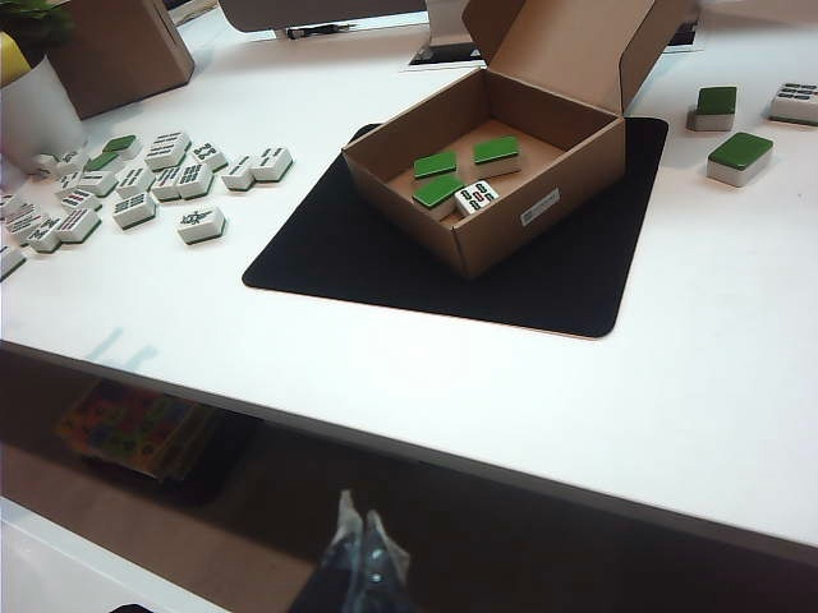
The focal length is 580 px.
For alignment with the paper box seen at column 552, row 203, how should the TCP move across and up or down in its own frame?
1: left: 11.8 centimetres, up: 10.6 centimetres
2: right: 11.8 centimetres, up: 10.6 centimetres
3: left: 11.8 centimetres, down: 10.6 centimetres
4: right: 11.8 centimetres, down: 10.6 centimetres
4

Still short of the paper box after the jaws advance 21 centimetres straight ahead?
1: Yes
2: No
1

